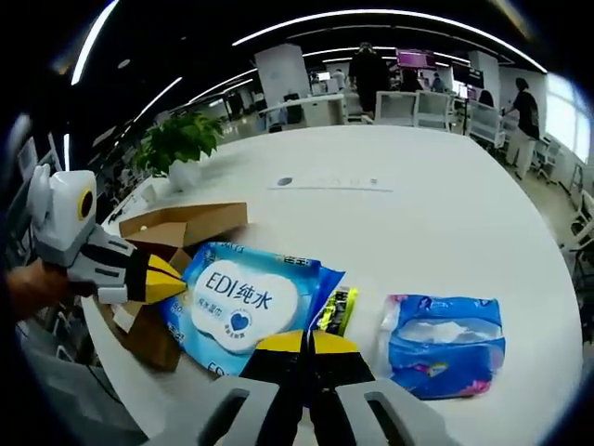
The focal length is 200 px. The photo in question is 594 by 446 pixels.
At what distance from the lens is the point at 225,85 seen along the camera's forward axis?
428.0 cm

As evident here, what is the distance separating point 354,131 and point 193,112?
63.5 cm

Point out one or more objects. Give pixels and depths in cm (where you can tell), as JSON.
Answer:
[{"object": "blue-and-clear crinkled plastic bag", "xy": [443, 347]}, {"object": "small black-and-yellow sachet", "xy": [337, 310], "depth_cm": 21.1}]

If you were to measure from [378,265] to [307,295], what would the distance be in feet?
0.475

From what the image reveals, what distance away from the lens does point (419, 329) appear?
126 mm

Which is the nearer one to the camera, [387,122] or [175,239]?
[175,239]

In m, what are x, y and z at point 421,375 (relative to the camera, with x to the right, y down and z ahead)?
(0.090, 0.107, 0.105)

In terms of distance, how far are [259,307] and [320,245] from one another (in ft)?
0.557

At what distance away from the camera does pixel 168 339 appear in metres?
0.181

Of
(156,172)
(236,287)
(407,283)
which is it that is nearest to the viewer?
(236,287)

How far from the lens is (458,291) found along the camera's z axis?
7.31 inches

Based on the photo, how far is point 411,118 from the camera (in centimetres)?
151.6

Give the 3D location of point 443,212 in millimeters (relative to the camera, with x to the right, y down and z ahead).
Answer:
(245, -46, 288)

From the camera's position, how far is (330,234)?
0.306 meters

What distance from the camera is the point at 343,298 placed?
21.9 centimetres

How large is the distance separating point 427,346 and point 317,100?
3.190 meters

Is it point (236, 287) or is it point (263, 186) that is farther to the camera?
point (263, 186)

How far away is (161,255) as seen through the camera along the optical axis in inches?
10.16
